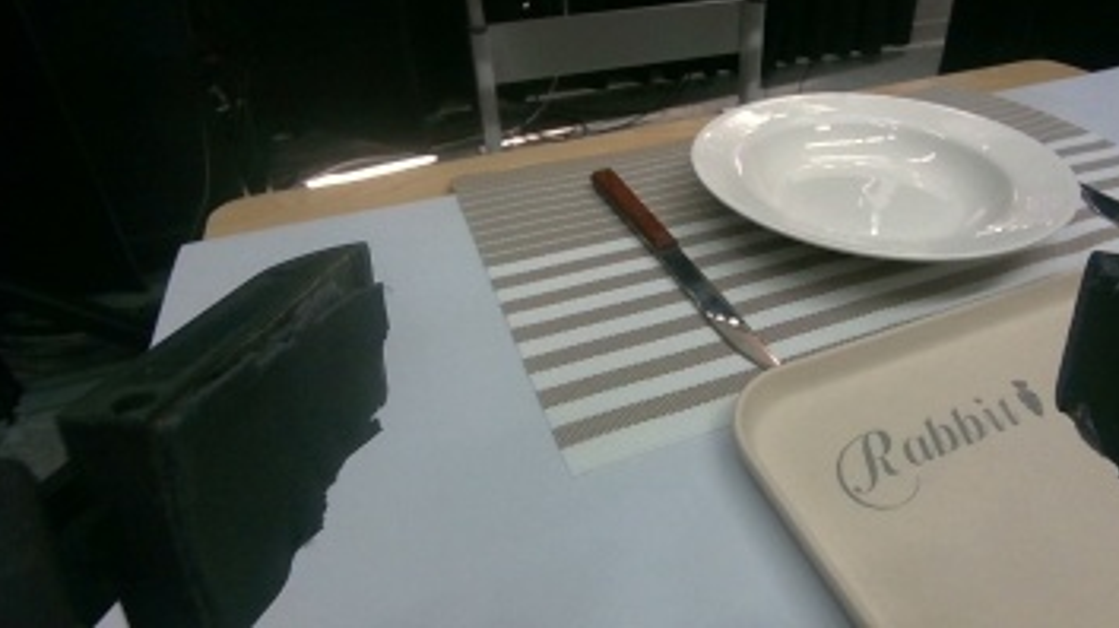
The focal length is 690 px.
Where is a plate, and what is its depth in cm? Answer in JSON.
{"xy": [882, 176], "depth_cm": 44.1}
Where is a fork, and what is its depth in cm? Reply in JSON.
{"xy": [1107, 207], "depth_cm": 41.8}
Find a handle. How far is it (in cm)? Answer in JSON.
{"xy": [613, 188], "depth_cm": 42.3}
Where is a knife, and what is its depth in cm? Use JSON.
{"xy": [724, 318], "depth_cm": 32.7}
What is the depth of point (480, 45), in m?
1.673
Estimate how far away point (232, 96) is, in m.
1.609
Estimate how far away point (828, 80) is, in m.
2.501
